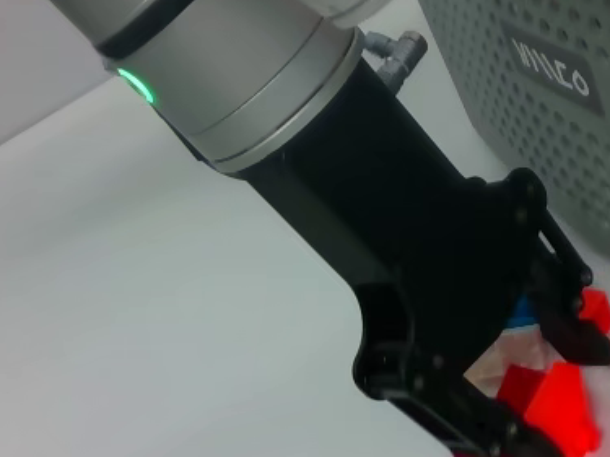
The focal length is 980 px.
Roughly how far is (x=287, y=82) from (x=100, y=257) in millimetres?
355

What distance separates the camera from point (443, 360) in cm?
27.8

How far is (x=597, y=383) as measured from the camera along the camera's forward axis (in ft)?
1.156

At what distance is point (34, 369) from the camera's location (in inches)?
20.12

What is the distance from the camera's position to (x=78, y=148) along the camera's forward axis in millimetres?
677

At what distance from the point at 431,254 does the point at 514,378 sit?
0.342 feet

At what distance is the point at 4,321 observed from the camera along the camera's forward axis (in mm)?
558

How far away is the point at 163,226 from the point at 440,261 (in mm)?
309

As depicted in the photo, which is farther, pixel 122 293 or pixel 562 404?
pixel 122 293

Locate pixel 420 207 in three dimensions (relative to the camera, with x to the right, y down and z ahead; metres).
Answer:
(0.031, -0.006, 0.266)

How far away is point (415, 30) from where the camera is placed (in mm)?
595

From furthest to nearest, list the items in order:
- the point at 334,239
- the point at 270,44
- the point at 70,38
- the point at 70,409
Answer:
1. the point at 70,38
2. the point at 70,409
3. the point at 334,239
4. the point at 270,44

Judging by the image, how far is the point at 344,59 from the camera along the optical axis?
0.780 ft

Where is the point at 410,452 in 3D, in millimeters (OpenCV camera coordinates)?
(40, 84, 366)

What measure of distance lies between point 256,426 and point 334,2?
0.243 metres

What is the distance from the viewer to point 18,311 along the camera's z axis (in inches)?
22.02

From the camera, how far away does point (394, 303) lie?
0.906ft

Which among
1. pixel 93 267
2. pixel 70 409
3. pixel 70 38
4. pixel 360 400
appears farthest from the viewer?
pixel 70 38

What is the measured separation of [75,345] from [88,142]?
0.681 feet

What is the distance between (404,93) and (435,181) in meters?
0.292

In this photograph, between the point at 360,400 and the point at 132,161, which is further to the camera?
the point at 132,161

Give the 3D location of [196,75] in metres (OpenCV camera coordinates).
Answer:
(-0.025, -0.035, 0.227)

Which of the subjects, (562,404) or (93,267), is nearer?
(562,404)
